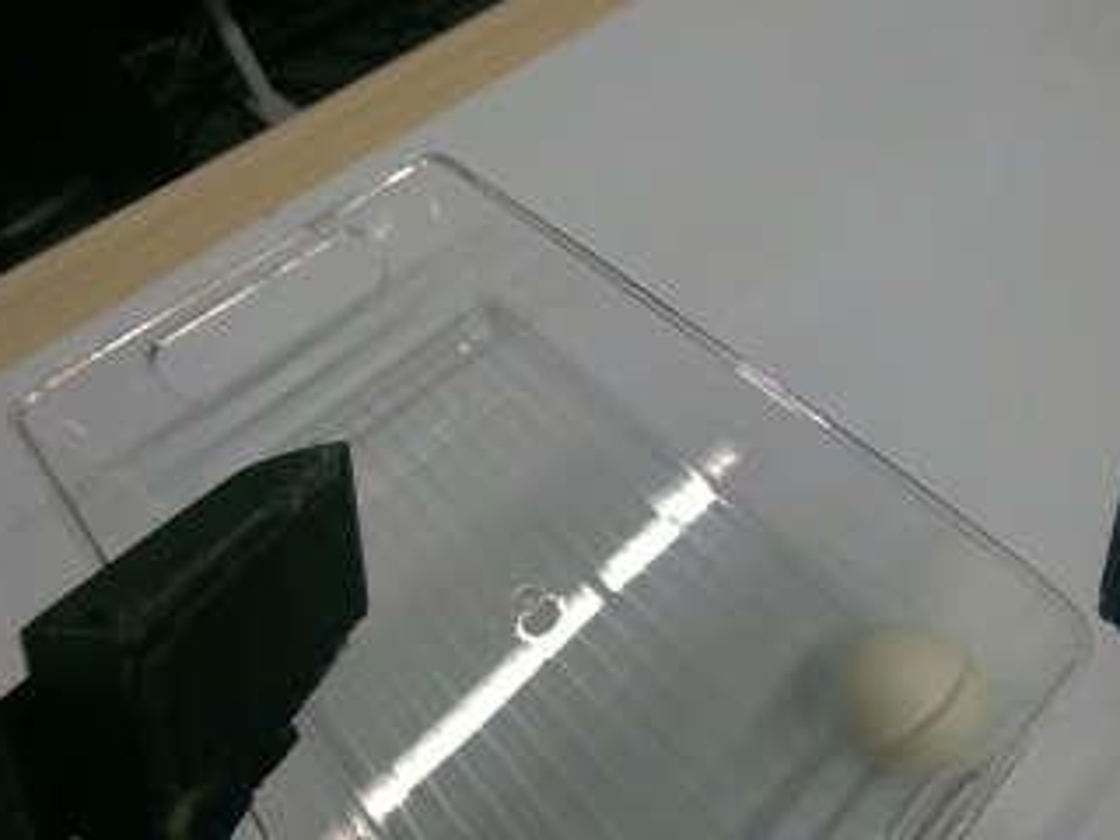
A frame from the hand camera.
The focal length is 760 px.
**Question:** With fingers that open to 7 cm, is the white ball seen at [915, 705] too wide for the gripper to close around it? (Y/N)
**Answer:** N

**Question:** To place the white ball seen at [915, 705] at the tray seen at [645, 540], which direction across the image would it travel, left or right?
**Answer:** Left

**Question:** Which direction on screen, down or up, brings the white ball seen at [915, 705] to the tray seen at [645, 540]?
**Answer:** Up

